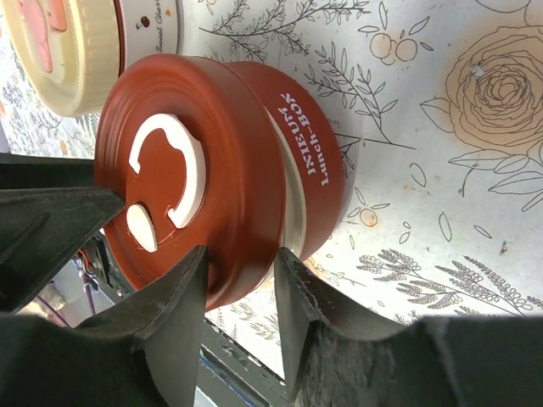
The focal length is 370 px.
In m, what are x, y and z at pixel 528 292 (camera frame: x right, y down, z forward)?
(0.098, 0.034, 0.147)

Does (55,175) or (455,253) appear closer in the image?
(455,253)

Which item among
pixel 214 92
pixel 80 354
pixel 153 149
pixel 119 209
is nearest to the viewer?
pixel 80 354

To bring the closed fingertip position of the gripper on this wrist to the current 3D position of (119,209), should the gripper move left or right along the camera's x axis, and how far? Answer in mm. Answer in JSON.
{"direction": "left", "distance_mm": 66}

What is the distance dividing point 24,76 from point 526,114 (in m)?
0.53

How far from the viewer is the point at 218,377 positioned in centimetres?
35.9

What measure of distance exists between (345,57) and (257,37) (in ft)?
0.17

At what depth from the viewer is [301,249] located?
16.3 cm

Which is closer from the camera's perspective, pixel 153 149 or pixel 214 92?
pixel 214 92

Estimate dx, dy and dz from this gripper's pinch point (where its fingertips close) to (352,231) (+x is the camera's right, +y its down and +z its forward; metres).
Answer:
(0.054, -0.005, 0.043)

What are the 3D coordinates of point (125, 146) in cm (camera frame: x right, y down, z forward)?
(-7.1, -2.8, 17.3)

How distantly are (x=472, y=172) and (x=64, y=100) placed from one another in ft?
0.75

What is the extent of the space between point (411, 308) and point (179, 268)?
0.13m

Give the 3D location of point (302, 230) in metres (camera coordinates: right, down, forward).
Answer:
(0.013, 0.011, 0.157)

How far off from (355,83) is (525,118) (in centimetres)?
6.3

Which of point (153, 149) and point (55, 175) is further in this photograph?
point (55, 175)

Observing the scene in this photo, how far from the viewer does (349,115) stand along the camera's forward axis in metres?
0.17

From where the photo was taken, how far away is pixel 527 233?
140 mm

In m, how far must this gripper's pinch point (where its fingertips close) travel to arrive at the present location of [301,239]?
0.03

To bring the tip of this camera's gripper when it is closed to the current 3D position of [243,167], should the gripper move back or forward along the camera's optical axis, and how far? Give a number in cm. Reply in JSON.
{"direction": "back", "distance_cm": 2.3}

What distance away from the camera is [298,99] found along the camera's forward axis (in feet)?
0.51

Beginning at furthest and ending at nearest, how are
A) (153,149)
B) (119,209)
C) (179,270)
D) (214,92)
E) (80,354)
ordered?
1. (119,209)
2. (153,149)
3. (214,92)
4. (179,270)
5. (80,354)

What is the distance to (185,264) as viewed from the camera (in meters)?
0.12

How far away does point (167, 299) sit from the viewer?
0.281ft

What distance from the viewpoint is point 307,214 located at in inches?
6.12

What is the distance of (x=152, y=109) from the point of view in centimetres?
15.4

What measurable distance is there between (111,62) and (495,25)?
0.17 m
